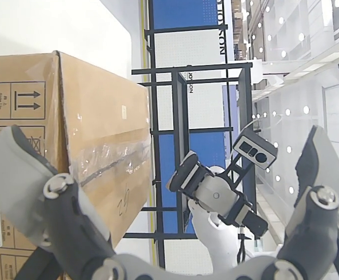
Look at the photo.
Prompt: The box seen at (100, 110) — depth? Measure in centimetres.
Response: 28.2 centimetres

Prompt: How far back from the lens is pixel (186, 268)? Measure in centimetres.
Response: 328.6 centimetres

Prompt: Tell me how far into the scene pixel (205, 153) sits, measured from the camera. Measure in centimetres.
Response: 322.9 centimetres

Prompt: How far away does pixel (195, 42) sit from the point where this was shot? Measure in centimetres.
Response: 314.1 centimetres

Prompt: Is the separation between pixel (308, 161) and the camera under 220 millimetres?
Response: yep

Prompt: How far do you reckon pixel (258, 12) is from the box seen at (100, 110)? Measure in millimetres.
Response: 5928 millimetres

